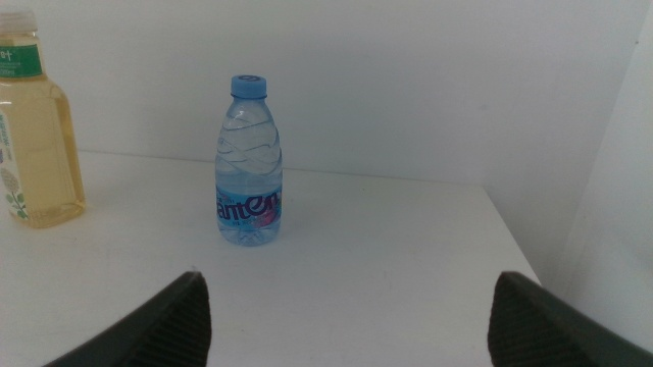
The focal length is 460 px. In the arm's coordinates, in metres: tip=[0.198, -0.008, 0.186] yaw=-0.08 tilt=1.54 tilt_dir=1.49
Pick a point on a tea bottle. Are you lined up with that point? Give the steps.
Tea bottle: at (30, 128)
Where the gripper would land if lowered vertically: below the picture
Error right in the picture: about -0.274 m
Error up in the picture: about 0.309 m
Picture right, in the arm's axes = (cos(yaw), sin(yaw)) = (cos(-0.08), sin(-0.08)) = (0.997, -0.080)
Picture up, in the arm's axes = (-sin(yaw), cos(yaw)) = (0.080, 0.997)
Move = error right * picture right + error up * picture up = -0.274 * (0.997, -0.080) + 0.309 * (0.080, 0.997) = (-0.248, 0.330) m
Target = tip + move = (0.198, -0.008) + (-0.248, 0.330) = (-0.050, 0.322) m
Length of the move = sqrt((-0.248)^2 + 0.330^2) = 0.413 m
Lined up (within 0.02 m)? 0.413 >= 0.02, so no
